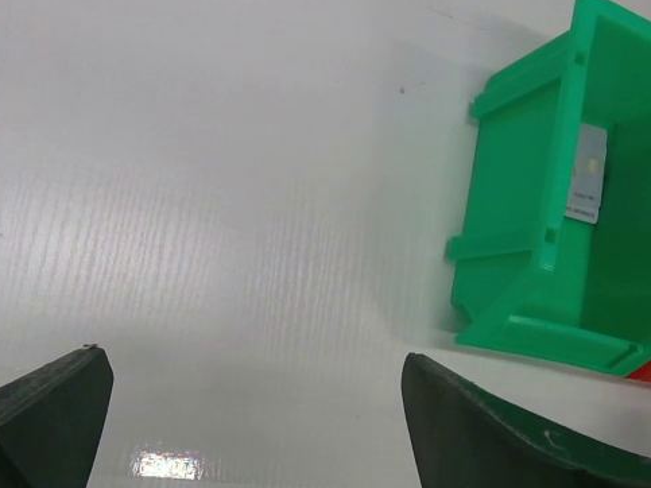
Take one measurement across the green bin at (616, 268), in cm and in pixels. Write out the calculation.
True size ≈ 18.0 cm
Edges: (571, 20), (571, 363)
Size in the image = 363 - 20 = 343 px
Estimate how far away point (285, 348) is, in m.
0.290
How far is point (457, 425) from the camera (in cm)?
10.3
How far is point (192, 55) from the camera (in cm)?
27.7
